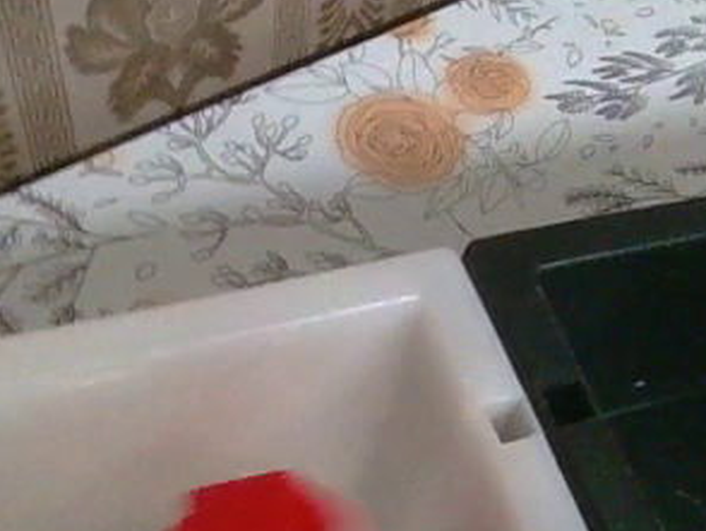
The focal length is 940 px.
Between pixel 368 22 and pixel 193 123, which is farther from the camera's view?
pixel 368 22

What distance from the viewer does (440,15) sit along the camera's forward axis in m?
0.325

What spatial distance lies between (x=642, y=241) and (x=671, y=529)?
0.087 metres

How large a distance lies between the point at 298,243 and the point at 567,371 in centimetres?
12.0

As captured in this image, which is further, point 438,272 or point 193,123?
point 193,123

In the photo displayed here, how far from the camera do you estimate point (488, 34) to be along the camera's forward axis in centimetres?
32.3

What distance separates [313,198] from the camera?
10.70 inches

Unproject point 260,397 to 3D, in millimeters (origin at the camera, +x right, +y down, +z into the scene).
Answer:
(-17, 24, 167)

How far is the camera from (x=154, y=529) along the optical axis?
0.196 m

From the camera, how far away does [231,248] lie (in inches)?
10.16

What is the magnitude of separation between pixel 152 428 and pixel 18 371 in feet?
0.091

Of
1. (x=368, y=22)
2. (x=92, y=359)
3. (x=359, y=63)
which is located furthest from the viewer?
(x=368, y=22)

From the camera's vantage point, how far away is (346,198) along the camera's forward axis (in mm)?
273

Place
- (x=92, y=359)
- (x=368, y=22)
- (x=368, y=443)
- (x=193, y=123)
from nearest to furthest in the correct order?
(x=92, y=359), (x=368, y=443), (x=193, y=123), (x=368, y=22)

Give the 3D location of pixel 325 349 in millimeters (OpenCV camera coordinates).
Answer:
(-5, 15, 163)

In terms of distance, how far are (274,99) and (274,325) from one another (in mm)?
151

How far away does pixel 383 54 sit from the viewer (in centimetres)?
31.1

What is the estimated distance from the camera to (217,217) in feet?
0.865

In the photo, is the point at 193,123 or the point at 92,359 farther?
the point at 193,123

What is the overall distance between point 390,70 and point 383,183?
4.9cm

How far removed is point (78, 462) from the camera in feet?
0.536

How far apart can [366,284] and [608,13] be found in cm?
21.7

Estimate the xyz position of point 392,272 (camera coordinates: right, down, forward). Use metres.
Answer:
(0.007, 0.001, 0.164)
